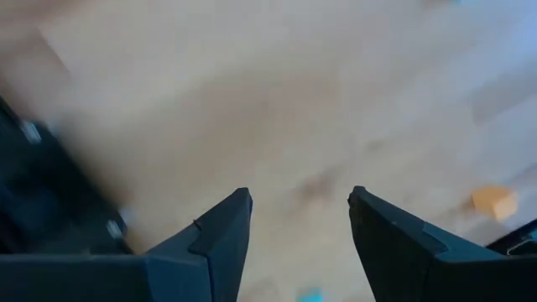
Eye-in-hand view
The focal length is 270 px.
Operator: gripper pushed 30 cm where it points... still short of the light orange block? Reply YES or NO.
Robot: NO.
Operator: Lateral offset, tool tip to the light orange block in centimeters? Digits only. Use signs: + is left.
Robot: -27.1
